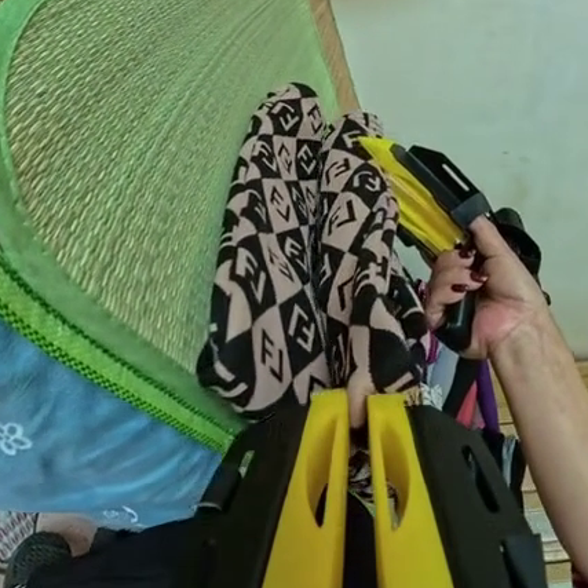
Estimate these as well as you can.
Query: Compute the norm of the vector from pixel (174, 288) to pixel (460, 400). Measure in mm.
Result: 1508
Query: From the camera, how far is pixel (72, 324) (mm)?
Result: 128
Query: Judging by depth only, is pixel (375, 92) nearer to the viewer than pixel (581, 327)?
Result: yes
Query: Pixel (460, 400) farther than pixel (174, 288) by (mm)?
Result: 1245
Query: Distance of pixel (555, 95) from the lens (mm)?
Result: 910
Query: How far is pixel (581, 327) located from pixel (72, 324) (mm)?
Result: 2111
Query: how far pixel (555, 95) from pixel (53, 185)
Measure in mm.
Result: 1255
